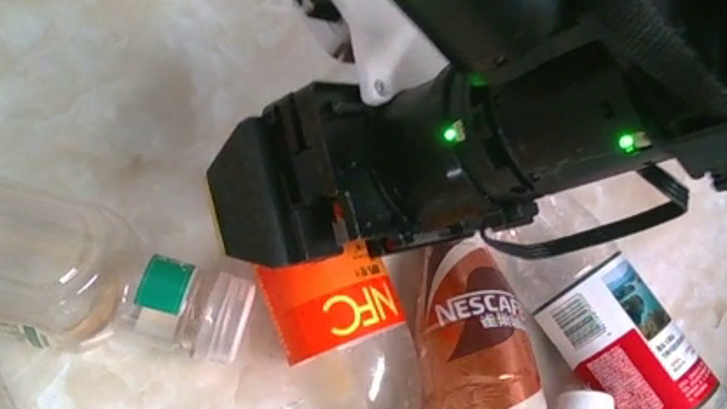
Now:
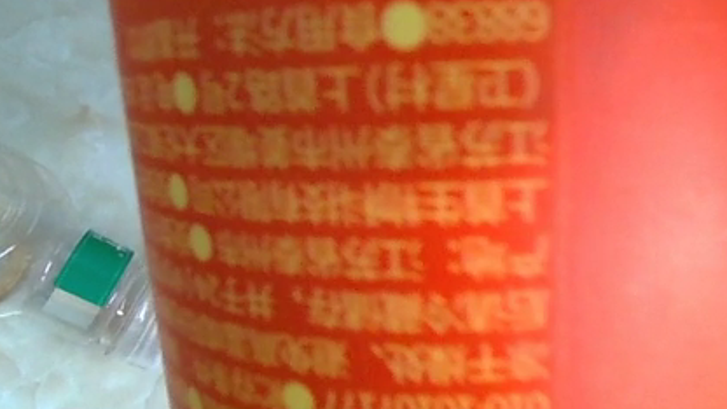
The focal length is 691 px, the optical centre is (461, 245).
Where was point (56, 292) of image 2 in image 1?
[141, 312]
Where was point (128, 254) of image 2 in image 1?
[190, 268]
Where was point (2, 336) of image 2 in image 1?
[107, 357]
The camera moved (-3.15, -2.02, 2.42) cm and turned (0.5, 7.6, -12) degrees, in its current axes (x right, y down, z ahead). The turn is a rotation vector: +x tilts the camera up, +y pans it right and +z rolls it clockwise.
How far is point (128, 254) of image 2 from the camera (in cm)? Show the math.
Same point in image 1: (190, 268)
Lens distortion: small
With the camera's turn undone = (190, 268) rotated by (-0.5, -7.6, 12) degrees = (79, 205)
Parallax in x = 79 - 128 = -49 px
Pixels from centre = 79 - 461 = -382 px
Depth = (focal length · move right - pixels from centre · move ahead) / parallax = (691 · (-3.15) - (-382) · 2.42) / (-49) = (-2176.65 - (-924.44)) / (-49) = -1252.21 / (-49) = 25.6 cm
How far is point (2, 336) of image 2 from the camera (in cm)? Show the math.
Same point in image 1: (107, 357)
Lens distortion: small
With the camera's turn undone = (107, 357) rotated by (-0.5, -7.6, 12) degrees = (-36, 280)
Parallax in y = 280 - 336 = -56 px
Pixels from centre = 280 - 245 = 35 px
Depth = (focal length · move down - pixels from centre · move ahead) / parallax = (691 · (-2.02) - 35 · 2.42) / (-56) = (-1395.82 - 84.7) / (-56) = -1480.52 / (-56) = 26.4 cm
